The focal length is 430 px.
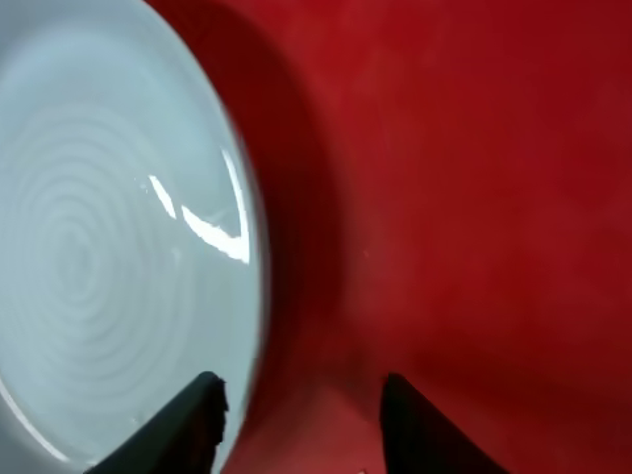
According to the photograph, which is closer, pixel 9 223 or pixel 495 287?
pixel 495 287

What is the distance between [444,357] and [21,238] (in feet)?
0.533

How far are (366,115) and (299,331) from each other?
0.197 feet

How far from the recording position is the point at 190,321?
131 millimetres

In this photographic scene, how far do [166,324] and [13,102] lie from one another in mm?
109

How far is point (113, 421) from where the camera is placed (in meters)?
0.148

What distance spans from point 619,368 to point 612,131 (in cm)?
4.8

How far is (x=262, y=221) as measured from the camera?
11.8 cm

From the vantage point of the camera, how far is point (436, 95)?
100mm

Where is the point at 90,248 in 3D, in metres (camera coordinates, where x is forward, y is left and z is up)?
(0.148, 0.080, -0.004)

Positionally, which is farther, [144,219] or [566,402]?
[144,219]

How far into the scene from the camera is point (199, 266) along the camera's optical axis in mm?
128

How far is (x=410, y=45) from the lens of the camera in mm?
101

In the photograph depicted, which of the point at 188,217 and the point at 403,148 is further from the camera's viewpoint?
the point at 188,217

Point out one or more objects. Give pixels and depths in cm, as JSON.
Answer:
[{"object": "plate", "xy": [80, 250], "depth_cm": 15.1}]

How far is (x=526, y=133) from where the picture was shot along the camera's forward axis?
9.3 cm

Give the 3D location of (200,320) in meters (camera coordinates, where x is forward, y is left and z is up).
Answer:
(0.129, 0.035, -0.025)

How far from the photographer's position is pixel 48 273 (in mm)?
159
